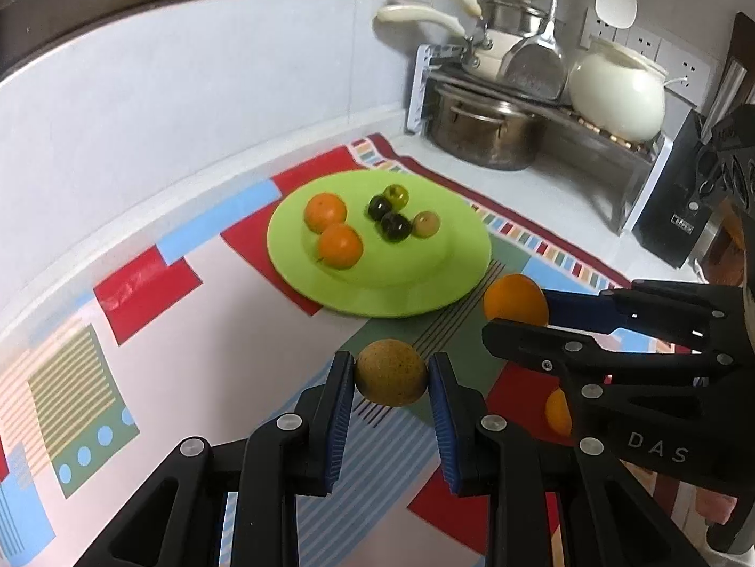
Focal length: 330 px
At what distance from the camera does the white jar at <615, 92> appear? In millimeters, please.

295 millimeters.

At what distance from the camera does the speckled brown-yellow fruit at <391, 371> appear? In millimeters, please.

109 millimeters.

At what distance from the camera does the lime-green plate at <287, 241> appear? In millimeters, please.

297 millimeters.

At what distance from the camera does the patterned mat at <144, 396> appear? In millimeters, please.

189 millimeters.

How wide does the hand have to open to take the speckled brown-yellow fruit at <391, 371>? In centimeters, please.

About 2.6 centimeters, judging by the image.

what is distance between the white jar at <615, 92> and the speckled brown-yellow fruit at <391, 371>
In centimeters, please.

Straight line: 43.4 centimeters.

